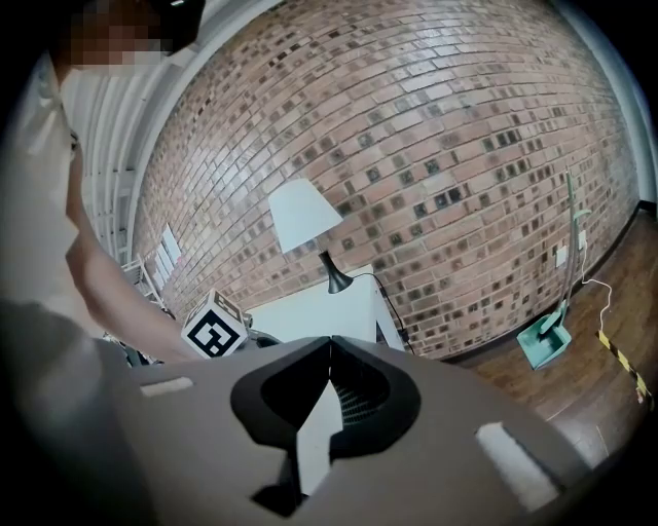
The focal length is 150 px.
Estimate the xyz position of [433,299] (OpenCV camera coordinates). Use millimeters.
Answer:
(433, 162, 570)

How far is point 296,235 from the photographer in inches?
16.03

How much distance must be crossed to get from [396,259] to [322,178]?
41.0cm

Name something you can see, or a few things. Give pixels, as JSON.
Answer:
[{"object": "green dustpan", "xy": [545, 336]}]

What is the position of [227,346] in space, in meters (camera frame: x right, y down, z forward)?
(-0.127, 0.107, 0.158)

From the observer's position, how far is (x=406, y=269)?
0.56 meters

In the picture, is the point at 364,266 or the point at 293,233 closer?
the point at 293,233

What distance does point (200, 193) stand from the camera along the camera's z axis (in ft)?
2.30

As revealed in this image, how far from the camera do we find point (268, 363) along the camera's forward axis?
6.5 centimetres

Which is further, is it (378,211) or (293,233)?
(378,211)

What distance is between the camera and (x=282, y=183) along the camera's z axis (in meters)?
0.57

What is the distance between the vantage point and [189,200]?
0.74m

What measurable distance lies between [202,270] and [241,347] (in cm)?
107.3

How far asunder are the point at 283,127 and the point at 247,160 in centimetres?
21.7

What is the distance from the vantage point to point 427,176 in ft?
1.43

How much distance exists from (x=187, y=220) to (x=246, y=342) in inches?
42.93

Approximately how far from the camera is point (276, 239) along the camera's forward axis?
66.8 centimetres
